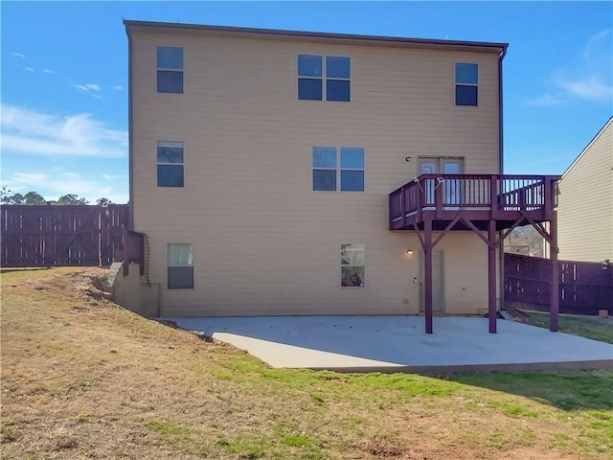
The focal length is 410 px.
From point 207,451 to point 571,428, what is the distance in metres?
3.60

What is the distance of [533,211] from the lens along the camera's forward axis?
935 cm

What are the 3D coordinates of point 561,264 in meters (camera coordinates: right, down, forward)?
(8.59, 1.14, 13.73)

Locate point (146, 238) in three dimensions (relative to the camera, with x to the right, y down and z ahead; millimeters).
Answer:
(-4243, 215, 10789)

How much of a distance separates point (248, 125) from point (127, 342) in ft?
24.2

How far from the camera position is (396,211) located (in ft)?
36.4

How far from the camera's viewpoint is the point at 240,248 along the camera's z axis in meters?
11.1

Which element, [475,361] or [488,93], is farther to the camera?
[488,93]

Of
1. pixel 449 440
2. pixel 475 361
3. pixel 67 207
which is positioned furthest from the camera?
pixel 67 207

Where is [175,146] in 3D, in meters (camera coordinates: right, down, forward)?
(-3.54, -2.27, 11.05)

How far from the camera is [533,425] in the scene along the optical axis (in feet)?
13.6

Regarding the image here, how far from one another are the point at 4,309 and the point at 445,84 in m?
11.6

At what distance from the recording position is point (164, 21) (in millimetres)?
10734

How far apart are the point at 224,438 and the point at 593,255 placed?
18209 mm

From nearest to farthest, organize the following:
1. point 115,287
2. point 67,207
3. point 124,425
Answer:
1. point 124,425
2. point 115,287
3. point 67,207

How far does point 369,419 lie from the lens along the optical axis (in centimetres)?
405

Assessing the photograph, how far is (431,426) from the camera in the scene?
4.01 meters

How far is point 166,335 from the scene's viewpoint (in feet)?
21.9

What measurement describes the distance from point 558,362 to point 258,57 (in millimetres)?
9939

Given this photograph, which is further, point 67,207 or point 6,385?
point 67,207

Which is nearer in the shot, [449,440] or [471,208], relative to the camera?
[449,440]

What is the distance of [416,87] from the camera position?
461 inches

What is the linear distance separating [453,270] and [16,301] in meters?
10.3
